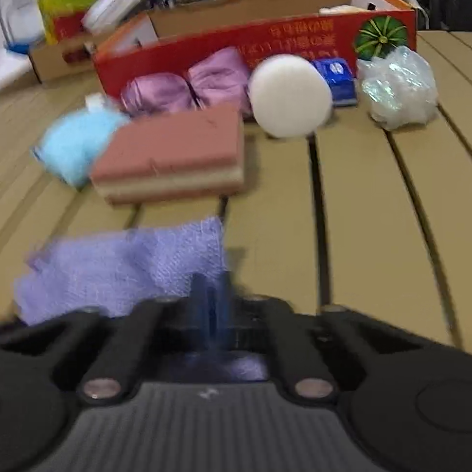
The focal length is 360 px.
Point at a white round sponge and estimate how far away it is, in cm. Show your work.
Location: (290, 97)
Endpoints: (286, 54), (294, 136)
Span in pixels = sqrt((294 - 286)^2 + (136 - 54)^2) = 82 px
Real span: about 6.2 cm
Depth = focal length * real span / span in pixels = 360 * 6.2 / 82 = 27.2 cm
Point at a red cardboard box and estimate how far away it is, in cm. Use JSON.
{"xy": [266, 23], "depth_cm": 29.8}
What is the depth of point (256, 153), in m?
0.27
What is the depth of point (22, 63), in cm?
91.3
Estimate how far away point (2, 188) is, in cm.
32.4
